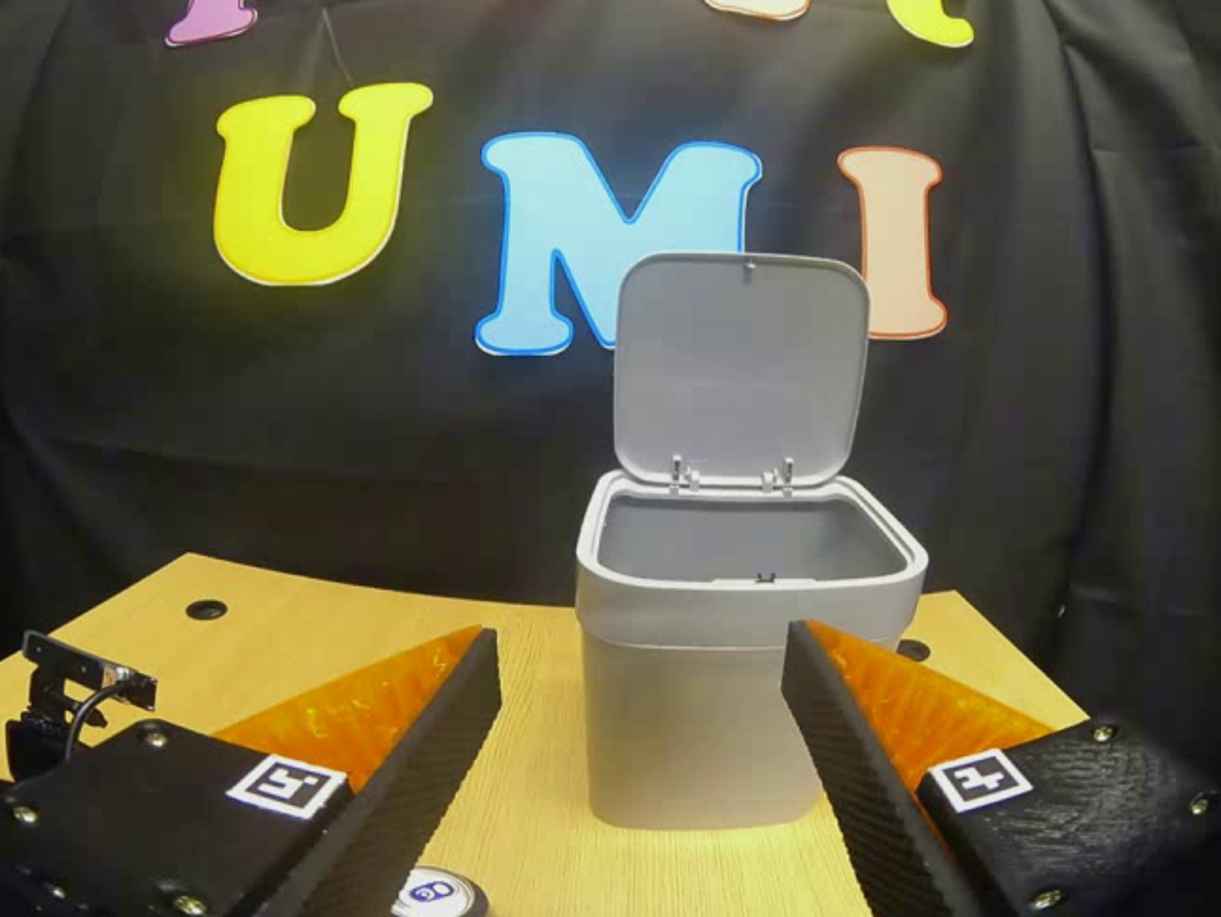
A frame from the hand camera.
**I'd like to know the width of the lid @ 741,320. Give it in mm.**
198 millimeters

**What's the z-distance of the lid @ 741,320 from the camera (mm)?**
451 millimeters

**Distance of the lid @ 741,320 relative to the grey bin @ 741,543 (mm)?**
210 millimeters

